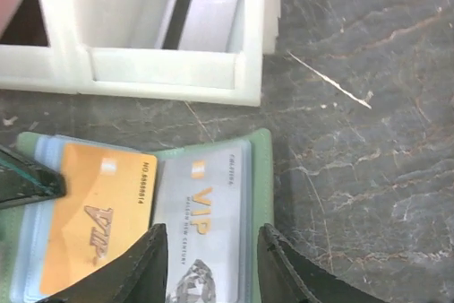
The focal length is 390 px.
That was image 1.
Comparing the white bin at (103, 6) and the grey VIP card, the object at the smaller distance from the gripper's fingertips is the grey VIP card.
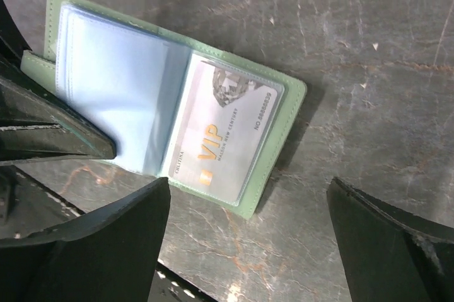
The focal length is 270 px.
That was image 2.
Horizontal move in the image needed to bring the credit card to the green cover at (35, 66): left.
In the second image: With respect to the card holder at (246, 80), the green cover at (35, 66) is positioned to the left in the frame.
